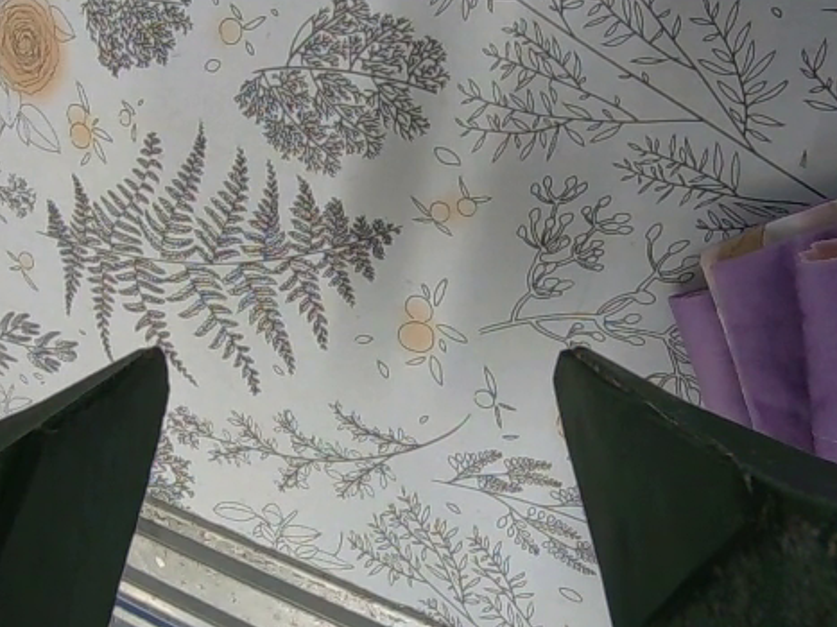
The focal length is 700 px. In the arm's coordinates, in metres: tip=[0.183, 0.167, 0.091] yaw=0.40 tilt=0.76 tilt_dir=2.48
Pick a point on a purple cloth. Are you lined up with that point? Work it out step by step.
Purple cloth: pixel (694, 312)
Spot straight below the gripper: (473, 271)
Offset right in the picture ≈ 0.065 m
Offset up in the picture ≈ -0.003 m
Picture right, in the arm's axes = (cos(yaw), sin(yaw)) = (cos(0.40), sin(0.40)) = (0.921, 0.389)
Picture up, in the arm's axes = (-sin(yaw), cos(yaw)) = (-0.389, 0.921)
Move = offset right * picture right + offset up * picture up = 0.065 * (0.921, 0.389) + (-0.003) * (-0.389, 0.921) = (0.061, 0.023) m
Target = tip + move = (0.183, 0.167) + (0.061, 0.023) = (0.244, 0.190) m
Length of the move = sqrt(0.061^2 + 0.023^2) = 0.065 m
Lined up (within 0.02 m)? 0.065 >= 0.02, so no
